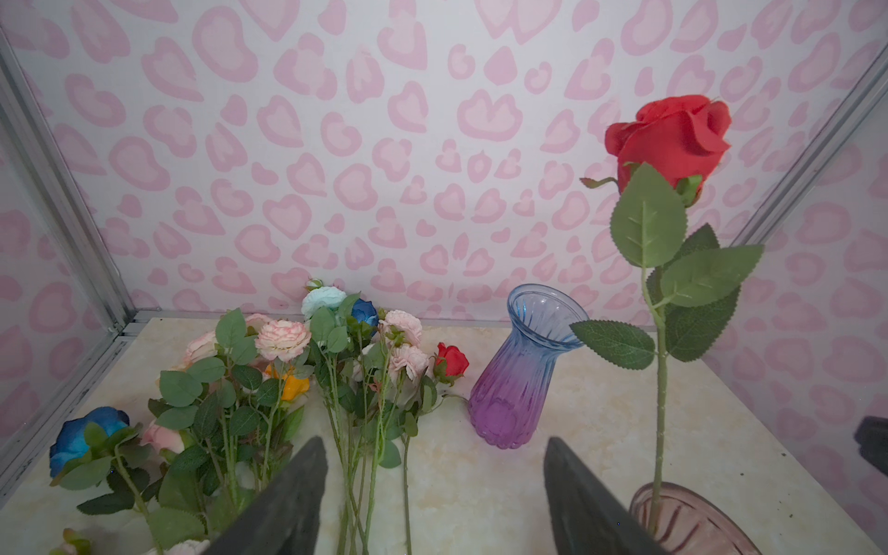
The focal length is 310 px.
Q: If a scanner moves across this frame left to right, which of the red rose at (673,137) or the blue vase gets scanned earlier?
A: the blue vase
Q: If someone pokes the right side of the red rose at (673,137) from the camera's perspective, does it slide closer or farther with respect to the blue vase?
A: closer
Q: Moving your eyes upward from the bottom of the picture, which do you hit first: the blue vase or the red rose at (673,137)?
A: the blue vase
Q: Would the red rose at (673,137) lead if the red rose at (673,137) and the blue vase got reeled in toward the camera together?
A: yes
